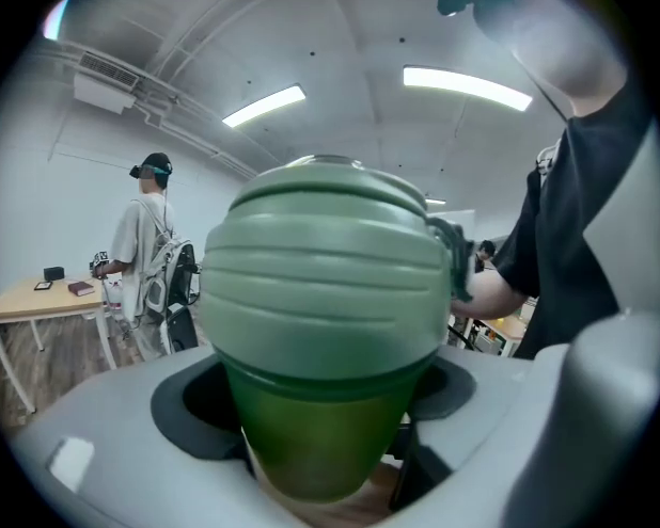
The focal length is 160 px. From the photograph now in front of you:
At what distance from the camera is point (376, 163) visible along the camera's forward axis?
3760 millimetres

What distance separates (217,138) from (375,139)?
3.177 m

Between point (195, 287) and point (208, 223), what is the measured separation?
1349 millimetres

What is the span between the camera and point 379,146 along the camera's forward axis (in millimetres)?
3044

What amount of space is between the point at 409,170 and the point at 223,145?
14.576 ft

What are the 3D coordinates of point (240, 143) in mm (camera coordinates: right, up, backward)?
(-1891, 2612, -2683)

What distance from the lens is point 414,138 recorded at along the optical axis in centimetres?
251.1

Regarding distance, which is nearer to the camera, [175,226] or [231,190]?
[175,226]

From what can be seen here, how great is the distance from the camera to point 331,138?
2958 millimetres

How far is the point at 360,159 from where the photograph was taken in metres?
3.663

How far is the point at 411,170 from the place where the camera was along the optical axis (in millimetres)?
3684

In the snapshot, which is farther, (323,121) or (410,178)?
(410,178)

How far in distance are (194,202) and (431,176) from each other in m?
5.652

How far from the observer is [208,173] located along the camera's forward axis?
2.446 meters

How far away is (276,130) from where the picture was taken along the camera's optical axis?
2.721 meters

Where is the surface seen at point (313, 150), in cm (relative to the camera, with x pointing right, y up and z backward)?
(-38.9, 282.2, -349.9)

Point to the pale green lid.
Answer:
[328,260]
